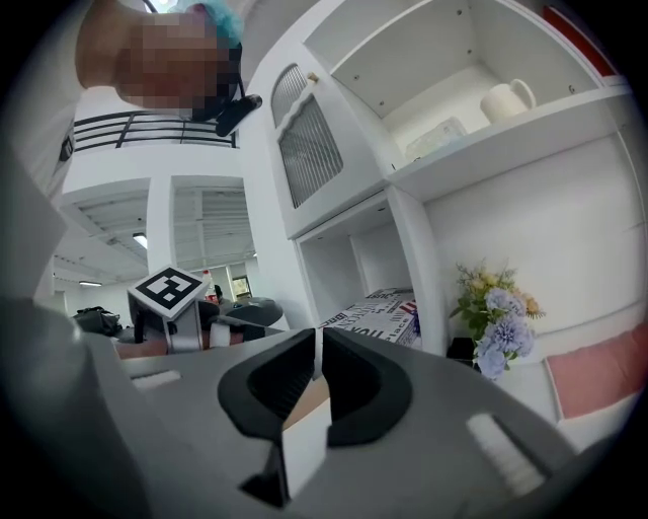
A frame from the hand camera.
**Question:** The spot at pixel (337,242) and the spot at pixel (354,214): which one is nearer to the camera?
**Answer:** spot at pixel (354,214)

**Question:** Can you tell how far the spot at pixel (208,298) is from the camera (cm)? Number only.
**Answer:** 75.0

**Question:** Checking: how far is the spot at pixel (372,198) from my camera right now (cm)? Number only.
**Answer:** 27.1

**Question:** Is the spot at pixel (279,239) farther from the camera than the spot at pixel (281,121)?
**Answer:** yep

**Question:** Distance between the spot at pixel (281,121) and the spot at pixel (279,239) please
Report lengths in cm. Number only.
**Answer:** 71.3

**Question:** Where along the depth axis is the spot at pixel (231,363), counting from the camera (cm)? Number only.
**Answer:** 5.6

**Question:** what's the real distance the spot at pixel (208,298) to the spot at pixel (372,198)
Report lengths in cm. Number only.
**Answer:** 97.0

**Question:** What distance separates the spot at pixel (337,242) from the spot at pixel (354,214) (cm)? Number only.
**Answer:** 20.2

